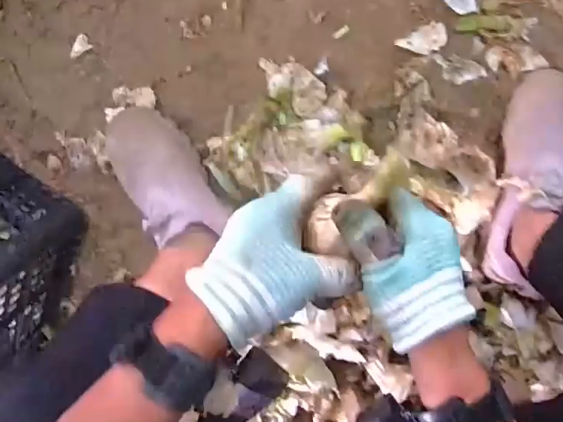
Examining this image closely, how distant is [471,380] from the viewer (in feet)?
0.83

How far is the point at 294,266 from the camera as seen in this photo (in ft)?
0.86

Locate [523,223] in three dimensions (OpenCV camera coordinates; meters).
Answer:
(0.234, 0.014, 0.413)

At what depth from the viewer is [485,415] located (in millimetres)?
244

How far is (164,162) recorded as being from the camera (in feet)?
1.52

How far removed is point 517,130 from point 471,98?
59mm

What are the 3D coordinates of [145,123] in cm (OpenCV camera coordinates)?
(-14.4, -9.1, 47.4)

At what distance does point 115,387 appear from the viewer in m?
0.24

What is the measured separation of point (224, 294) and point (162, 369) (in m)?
0.06

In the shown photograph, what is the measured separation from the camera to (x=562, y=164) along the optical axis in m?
0.41

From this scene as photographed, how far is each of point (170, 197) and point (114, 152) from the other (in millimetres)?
87

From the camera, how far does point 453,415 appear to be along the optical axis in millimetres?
249

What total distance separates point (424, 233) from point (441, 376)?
0.09 metres

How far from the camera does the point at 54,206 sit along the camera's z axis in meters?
0.52

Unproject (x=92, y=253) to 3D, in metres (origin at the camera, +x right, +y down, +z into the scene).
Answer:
(-0.240, 0.055, 0.563)

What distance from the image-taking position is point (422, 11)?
0.43 m
